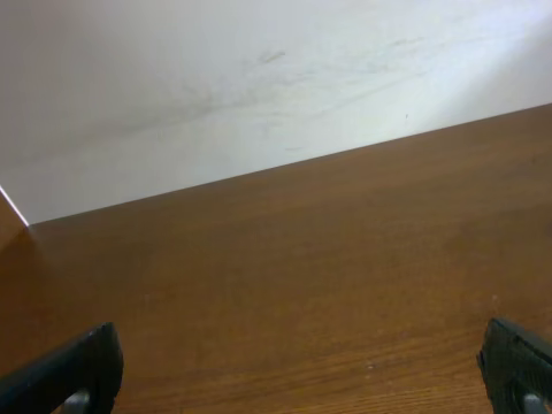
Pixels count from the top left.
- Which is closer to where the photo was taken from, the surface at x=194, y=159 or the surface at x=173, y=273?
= surface at x=173, y=273
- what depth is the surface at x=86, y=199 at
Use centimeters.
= 69.3
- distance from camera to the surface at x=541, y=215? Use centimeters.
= 35.3
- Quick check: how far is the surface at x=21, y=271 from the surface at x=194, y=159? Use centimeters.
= 30.0
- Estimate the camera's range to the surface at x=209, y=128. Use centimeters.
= 61.0
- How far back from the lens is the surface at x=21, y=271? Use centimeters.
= 56.5
